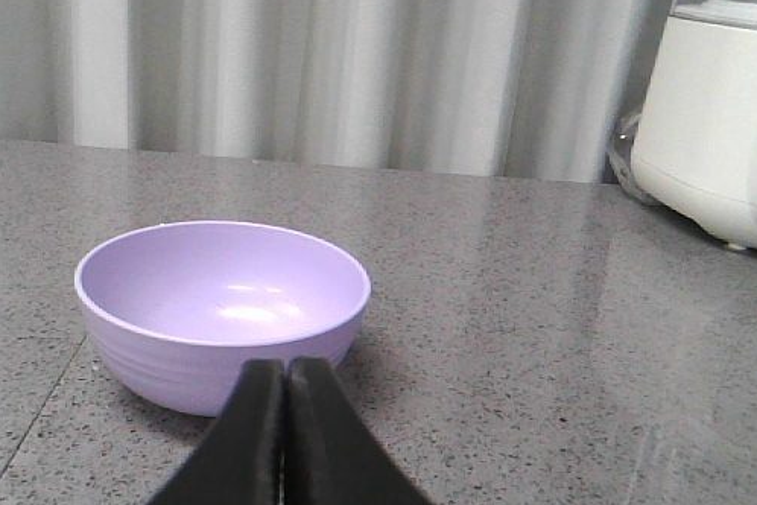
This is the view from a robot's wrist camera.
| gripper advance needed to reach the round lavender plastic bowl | 255 millimeters |
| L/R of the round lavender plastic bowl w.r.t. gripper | left |
